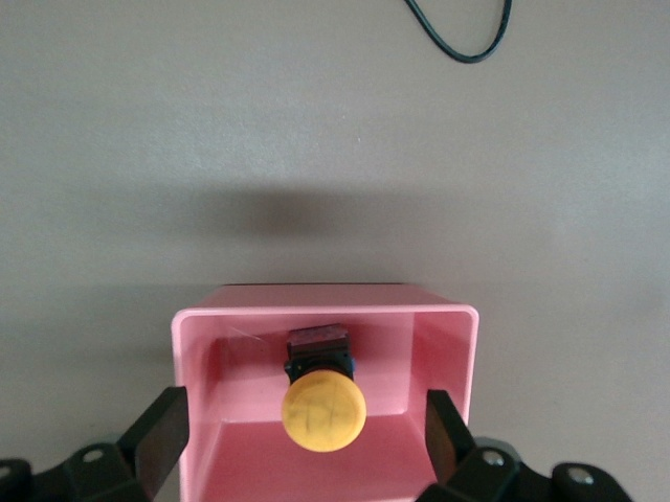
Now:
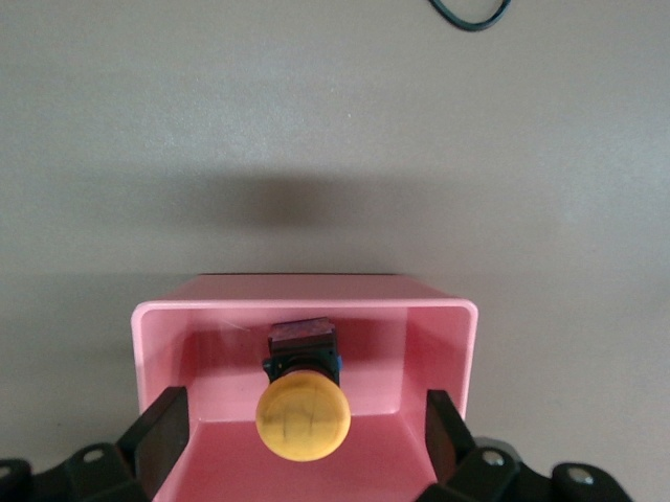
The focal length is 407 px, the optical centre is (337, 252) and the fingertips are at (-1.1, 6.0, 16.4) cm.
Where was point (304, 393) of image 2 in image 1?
[325, 389]
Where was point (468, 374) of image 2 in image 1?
[470, 376]
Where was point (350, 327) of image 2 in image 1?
[361, 332]
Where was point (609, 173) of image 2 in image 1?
[597, 188]
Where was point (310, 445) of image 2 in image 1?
[330, 436]
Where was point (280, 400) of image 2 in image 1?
[303, 395]
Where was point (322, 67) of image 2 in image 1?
[335, 97]
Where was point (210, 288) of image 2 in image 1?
[235, 297]
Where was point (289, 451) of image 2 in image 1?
[311, 442]
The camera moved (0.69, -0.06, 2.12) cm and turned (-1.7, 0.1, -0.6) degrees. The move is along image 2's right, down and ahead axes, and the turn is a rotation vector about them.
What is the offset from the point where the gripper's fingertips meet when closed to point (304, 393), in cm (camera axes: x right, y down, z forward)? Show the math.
Same point in image 1: (325, 389)
Lens distortion: small
Without the rotation = (325, 389) rotated by (1.7, -0.1, 0.6) degrees = (323, 376)
Disparity in x = 323 - 304 = 19 px
Pixels from centre = 323 - 337 = -14 px
Depth = (focal length × move right - pixels from centre × move ahead) / disparity = (407 × 0.69 - (-14) × 2.12) / 19 = (280.83 - (-29.68)) / 19 = 310.51 / 19 = 16.3 cm
Right of the camera = (x - centre x) × depth / focal length = (304 - 337) × 16.3 / 407 = -1.3 cm
Down from the camera = (y - centre y) × depth / focal length = (393 - 252) × 16.3 / 407 = 5.6 cm
Offset = (right, down, depth) - fingertips = (-1.3, 5.6, 16.3) - (-1.1, 6.0, 16.4) = (-0.2, -0.4, -0.1) cm
Between the fingers? yes
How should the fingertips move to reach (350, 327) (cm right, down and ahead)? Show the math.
Same point in image 1: (361, 332)
Lens distortion: small
Without the rotation = (361, 332) rotated by (1.7, -0.1, 0.6) degrees = (359, 320)
Disparity in x = 359 - 350 = 9 px, too small to triangulate
Depth by eye ≈ 24.7 cm
Right of the camera = (x - centre x) × depth / focal length = (350 - 337) × 24.7 / 407 = 0.8 cm
Down from the camera = (y - centre y) × depth / focal length = (327 - 252) × 24.7 / 407 = 4.6 cm
Offset = (right, down, depth) - fingertips = (0.8, 4.6, 24.7) - (-1.1, 6.0, 16.4) = (1.9, -1.4, 8.3) cm
Between the fingers? no
